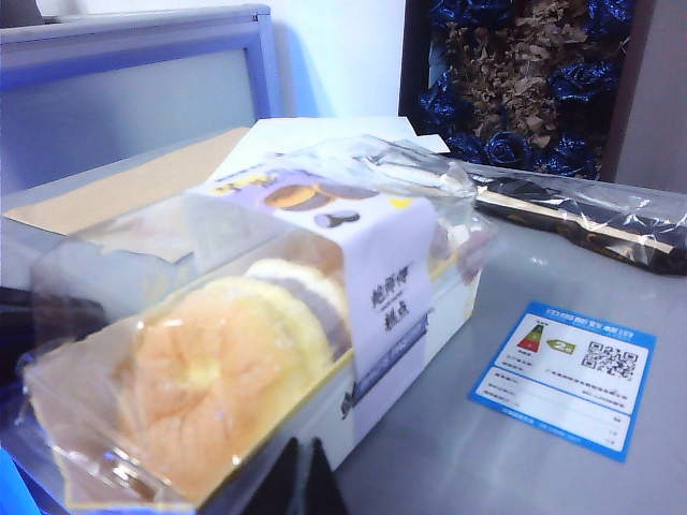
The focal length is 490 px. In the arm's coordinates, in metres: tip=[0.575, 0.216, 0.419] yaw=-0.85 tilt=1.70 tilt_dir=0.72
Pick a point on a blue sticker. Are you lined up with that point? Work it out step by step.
Blue sticker: at (564, 374)
Where the gripper would land if lowered straight down: below the picture
Error right in the picture: about 0.079 m
Error up in the picture: about 0.064 m
Picture right, in the arm's axes = (cos(yaw), sin(yaw)) = (cos(-0.85), sin(-0.85)) = (0.660, -0.751)
Picture up, in the arm's axes = (-sin(yaw), cos(yaw)) = (0.751, 0.660)
Move = error right * picture right + error up * picture up = 0.079 * (0.660, -0.751) + 0.064 * (0.751, 0.660) = (0.100, -0.017) m
Goal = tip + move = (0.575, 0.216) + (0.100, -0.017) = (0.675, 0.199) m
Distance to move = sqrt(0.100^2 + (-0.017)^2) = 0.101 m
Lined up (within 0.02 m)? 0.101 >= 0.02, so no
